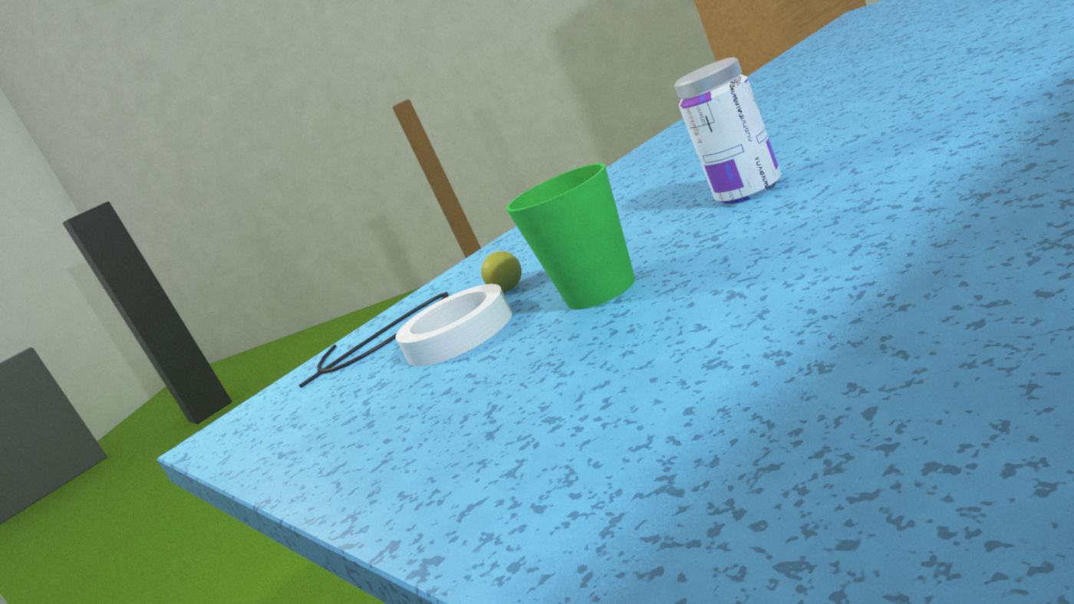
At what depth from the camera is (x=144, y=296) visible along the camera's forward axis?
3273 mm

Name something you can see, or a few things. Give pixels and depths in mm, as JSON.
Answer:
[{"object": "ball", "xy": [502, 270], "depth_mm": 799}]

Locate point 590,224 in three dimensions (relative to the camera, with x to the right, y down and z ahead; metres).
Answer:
(0.041, -0.059, 0.646)

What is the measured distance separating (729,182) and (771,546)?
47.4 cm

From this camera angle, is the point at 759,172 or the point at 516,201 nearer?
the point at 516,201

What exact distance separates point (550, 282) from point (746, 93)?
0.795 ft

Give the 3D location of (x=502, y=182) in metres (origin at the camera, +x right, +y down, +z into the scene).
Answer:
(-0.150, -0.517, 3.617)

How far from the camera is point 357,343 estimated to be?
0.88 metres

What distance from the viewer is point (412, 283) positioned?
154.10 inches

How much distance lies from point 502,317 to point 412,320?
0.328 ft

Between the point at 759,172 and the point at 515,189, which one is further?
the point at 515,189

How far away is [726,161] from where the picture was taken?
0.74m

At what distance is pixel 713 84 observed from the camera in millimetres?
722

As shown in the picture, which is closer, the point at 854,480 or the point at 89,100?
the point at 854,480

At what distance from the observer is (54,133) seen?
4.01 m

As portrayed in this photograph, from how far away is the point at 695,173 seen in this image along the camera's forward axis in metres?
0.93

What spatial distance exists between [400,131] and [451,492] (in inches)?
129.69

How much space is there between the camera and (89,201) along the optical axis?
412.4 cm
